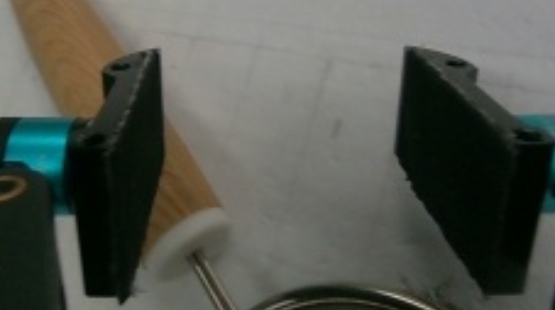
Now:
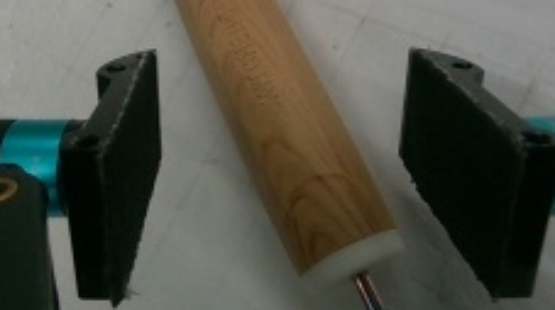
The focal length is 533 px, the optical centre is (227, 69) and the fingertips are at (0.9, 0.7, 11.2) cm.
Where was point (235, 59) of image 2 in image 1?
[73, 92]
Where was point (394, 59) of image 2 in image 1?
[222, 68]
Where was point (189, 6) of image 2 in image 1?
[44, 54]
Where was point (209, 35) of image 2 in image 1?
[53, 77]
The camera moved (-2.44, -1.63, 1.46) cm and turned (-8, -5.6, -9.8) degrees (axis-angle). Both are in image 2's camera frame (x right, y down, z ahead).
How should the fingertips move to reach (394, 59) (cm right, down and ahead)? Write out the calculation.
Same point in image 1: (222, 68)
Lens distortion: small
Corrected for the turn = (222, 68) rotated by (8, 5.6, 9.8) degrees = (281, -3)
Disparity in x = 281 − 394 = -113 px
Pixels from centre = 281 − 227 = 54 px
Depth = (focal length × move right − pixels from centre × move ahead) / disparity = (533 × (-2.44) − 54 × 1.46) / (-113) = (-1300.52 − 78.84) / (-113) = -1379.36 / (-113) = 12.2 cm
Right of the camera = (x − centre x) × depth / focal length = (394 − 227) × 12.2 / 533 = 3.8 cm
Down from the camera = (y − centre y) × depth / focal length = (59 − 69) × 12.2 / 533 = -0.2 cm
Offset = (right, down, depth) − fingertips = (3.8, -0.2, 12.2) − (0.9, 0.7, 11.2) = (2.9, -0.9, 1.0) cm
Between the fingers? maybe
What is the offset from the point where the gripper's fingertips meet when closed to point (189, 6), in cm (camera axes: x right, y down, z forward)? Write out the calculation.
Same point in image 1: (44, 54)
Lens distortion: small
Corrected for the turn = (44, 54) rotated by (8, 5.6, 9.8) degrees = (109, -46)
Disparity in x = 109 − 189 = -80 px
Pixels from centre = 109 − 227 = -118 px
Depth = (focal length × move right − pixels from centre × move ahead) / disparity = (533 × (-2.44) − (-118) × 1.46) / (-80) = (-1300.52 − (-172.28)) / (-80) = -1128.24 / (-80) = 14.1 cm
Right of the camera = (x − centre x) × depth / focal length = (189 − 227) × 14.1 / 533 = -1.0 cm
Down from the camera = (y − centre y) × depth / focal length = (6 − 69) × 14.1 / 533 = -1.7 cm
Offset = (right, down, depth) − fingertips = (-1.0, -1.7, 14.1) − (0.9, 0.7, 11.2) = (-1.9, -2.4, 2.9) cm
Between the fingers? no
